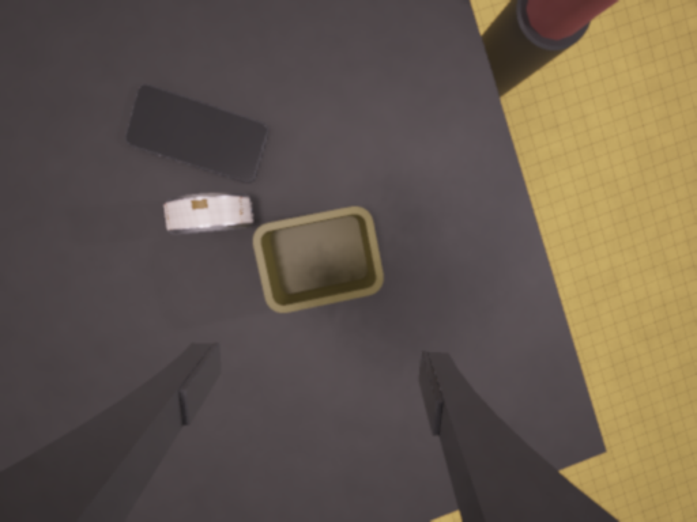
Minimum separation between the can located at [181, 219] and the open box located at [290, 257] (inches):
0.5
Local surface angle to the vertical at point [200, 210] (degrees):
86
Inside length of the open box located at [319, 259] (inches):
4.1
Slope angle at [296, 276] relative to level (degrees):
0
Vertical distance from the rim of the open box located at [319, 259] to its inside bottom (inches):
2.9
